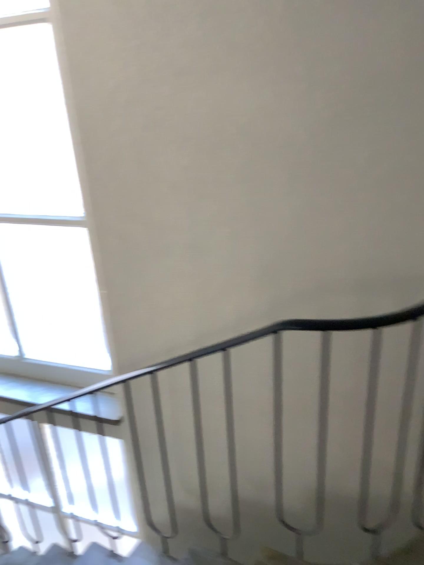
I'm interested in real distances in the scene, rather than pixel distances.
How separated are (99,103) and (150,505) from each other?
2021 mm

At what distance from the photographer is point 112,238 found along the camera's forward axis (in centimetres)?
196

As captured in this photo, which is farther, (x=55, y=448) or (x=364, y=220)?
(x=55, y=448)

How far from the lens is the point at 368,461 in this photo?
190 cm

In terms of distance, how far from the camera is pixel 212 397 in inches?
82.3

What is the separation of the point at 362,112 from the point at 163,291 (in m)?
1.02

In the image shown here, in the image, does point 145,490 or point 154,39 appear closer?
point 154,39

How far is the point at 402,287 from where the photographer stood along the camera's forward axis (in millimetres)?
1595

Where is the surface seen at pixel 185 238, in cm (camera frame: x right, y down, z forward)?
(-10, -15, 183)

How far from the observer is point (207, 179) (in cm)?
170

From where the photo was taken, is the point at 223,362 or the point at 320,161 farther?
the point at 223,362

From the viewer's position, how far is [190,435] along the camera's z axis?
87.8 inches

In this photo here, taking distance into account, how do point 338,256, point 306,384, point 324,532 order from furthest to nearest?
point 324,532 → point 306,384 → point 338,256

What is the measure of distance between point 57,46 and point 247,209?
921mm

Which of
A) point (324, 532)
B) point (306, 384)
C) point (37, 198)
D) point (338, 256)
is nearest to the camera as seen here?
point (338, 256)

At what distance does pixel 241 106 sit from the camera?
5.10 ft

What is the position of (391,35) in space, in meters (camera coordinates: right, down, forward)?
(0.51, -0.69, 1.34)

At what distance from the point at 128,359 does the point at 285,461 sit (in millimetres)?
841

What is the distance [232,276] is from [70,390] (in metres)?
1.39

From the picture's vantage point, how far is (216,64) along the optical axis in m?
1.53

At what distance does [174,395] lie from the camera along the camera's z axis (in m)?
2.17

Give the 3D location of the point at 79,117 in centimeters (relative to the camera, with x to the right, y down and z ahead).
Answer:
(-50, -61, 179)

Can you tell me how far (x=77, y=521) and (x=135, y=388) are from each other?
132 cm
